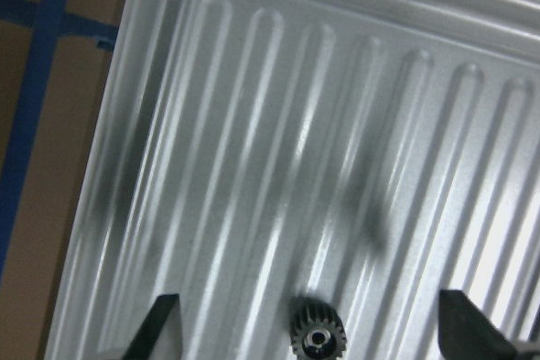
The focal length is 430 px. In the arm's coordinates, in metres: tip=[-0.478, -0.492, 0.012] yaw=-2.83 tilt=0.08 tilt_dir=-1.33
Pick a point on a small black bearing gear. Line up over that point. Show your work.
Small black bearing gear: at (317, 331)
Going straight down, the gripper lands at: (304, 288)
Error right in the picture ≈ 0.005 m
Error up in the picture ≈ -0.015 m
Picture right, in the arm's axes = (cos(yaw), sin(yaw)) = (cos(-2.83), sin(-2.83)) = (-0.952, -0.307)
Picture up, in the arm's axes = (-sin(yaw), cos(yaw)) = (0.307, -0.952)
Move = error right * picture right + error up * picture up = 0.005 * (-0.952, -0.307) + (-0.015) * (0.307, -0.952) = (-0.009, 0.013) m
Target = tip + move = (-0.478, -0.492) + (-0.009, 0.013) = (-0.487, -0.479) m
Length of the move = sqrt((-0.009)^2 + 0.013^2) = 0.016 m
Lined up before the move (within 0.02 m)? 0.016 < 0.02, so yes
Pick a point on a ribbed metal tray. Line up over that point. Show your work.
Ribbed metal tray: at (331, 125)
Going straight down, the gripper lands at: (304, 288)
Error right in the picture ≈ 0.012 m
Error up in the picture ≈ 0.066 m
Picture right, in the arm's axes = (cos(yaw), sin(yaw)) = (cos(-2.83), sin(-2.83)) = (-0.952, -0.307)
Picture up, in the arm's axes = (-sin(yaw), cos(yaw)) = (0.307, -0.952)
Move = error right * picture right + error up * picture up = 0.012 * (-0.952, -0.307) + 0.066 * (0.307, -0.952) = (0.009, -0.067) m
Target = tip + move = (-0.478, -0.492) + (0.009, -0.067) = (-0.469, -0.559) m
Length of the move = sqrt(0.009^2 + (-0.067)^2) = 0.068 m
Lined up before the move (within 0.02 m)? 0.068 >= 0.02, so no
